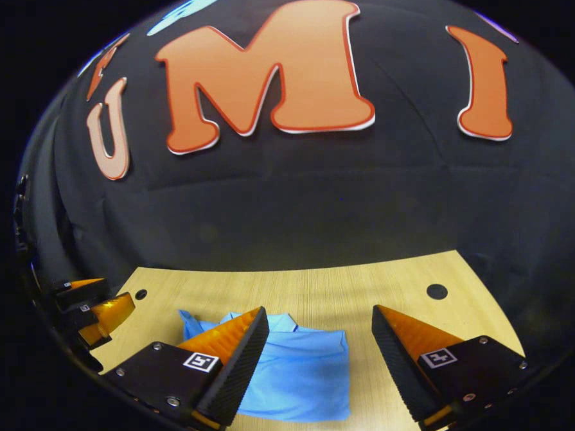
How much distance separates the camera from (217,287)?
0.492 metres

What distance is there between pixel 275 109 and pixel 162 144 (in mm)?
228

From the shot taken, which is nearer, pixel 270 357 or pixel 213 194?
pixel 270 357

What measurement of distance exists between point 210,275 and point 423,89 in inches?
26.61

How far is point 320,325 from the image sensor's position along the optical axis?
33.8cm

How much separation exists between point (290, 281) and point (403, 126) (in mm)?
438

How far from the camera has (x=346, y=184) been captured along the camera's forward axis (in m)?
0.329

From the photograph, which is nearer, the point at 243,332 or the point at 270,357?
the point at 243,332

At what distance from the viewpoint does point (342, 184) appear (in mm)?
329

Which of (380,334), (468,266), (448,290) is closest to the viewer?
(380,334)

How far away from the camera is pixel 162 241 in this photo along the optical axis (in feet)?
1.625

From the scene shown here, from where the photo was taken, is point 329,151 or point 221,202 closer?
point 329,151

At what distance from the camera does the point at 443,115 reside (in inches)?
8.49

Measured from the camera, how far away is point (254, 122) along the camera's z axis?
0.278m

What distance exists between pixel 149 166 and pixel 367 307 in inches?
22.09

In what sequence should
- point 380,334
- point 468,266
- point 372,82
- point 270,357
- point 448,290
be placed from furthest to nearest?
point 468,266, point 448,290, point 270,357, point 372,82, point 380,334

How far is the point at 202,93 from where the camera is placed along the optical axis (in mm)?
255

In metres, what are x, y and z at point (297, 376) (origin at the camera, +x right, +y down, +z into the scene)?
(0.003, 0.291, 0.235)

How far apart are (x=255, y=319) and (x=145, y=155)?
417 millimetres

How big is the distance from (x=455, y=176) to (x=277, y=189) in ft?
1.082

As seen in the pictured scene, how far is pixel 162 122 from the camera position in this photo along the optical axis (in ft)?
0.957

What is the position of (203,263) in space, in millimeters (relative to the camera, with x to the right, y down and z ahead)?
(-238, 149, 533)

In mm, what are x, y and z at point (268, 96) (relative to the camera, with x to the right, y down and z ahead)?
(-33, -196, 254)
